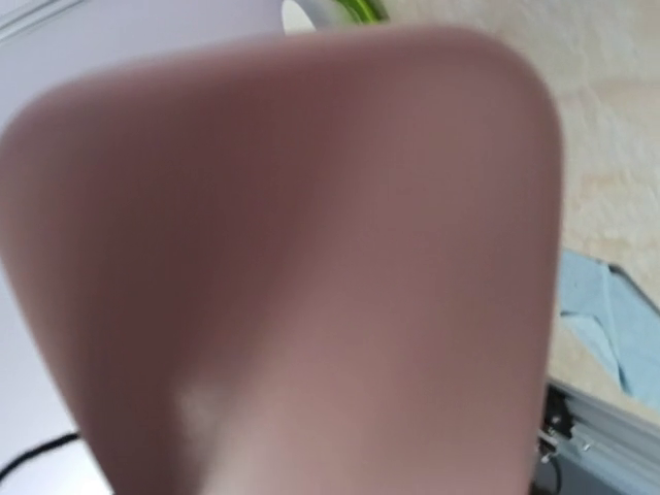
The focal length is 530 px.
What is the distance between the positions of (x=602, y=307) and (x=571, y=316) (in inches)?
2.11

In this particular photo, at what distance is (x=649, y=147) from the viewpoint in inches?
11.27

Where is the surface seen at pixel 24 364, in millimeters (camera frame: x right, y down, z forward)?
(-467, 181, 741)

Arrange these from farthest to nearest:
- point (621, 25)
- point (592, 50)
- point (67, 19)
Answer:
point (67, 19)
point (592, 50)
point (621, 25)

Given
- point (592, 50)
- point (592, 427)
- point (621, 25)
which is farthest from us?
point (592, 427)

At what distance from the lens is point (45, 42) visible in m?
0.715

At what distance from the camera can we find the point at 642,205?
1.032 feet

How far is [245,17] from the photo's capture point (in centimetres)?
77.5

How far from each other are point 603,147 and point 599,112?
2.5 cm

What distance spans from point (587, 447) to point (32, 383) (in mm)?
785

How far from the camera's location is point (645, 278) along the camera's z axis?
34.3 centimetres

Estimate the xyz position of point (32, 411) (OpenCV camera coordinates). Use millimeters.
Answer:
(-464, 260, 750)

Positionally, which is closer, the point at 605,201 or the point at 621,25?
the point at 621,25

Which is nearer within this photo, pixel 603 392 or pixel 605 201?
pixel 605 201

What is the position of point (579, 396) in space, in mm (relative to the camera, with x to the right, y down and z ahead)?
(272, 159, 518)

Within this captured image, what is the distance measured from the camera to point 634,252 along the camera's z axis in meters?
0.342

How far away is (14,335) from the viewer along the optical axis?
28.94 inches

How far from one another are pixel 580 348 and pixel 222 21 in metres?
0.672

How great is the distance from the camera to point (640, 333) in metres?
0.373

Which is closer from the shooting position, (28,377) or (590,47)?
(590,47)

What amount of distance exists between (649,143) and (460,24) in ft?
0.625

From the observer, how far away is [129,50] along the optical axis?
0.742 meters

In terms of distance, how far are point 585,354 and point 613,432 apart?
9.6cm
